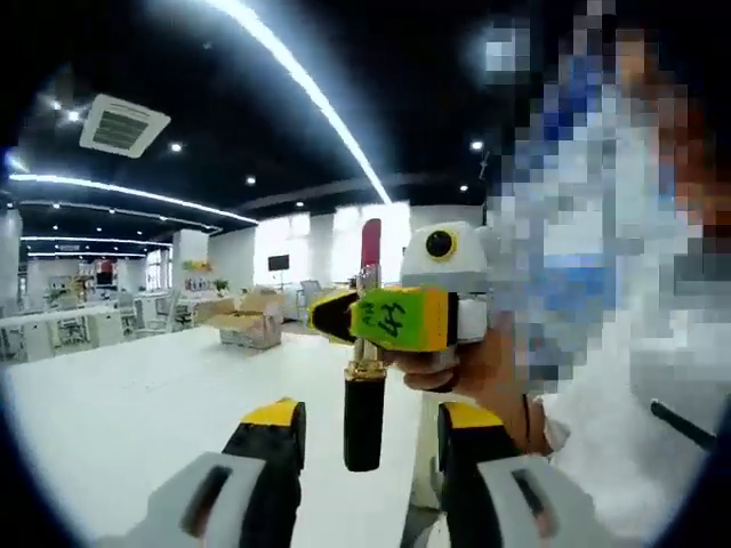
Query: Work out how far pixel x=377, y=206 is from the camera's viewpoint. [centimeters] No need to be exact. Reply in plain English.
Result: Pixel x=377, y=206 has a depth from the camera of 504cm.
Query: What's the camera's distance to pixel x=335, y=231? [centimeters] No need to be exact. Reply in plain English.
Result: From the viewpoint of this photo, pixel x=335, y=231 is 517cm away.
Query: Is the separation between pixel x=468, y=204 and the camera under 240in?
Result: yes
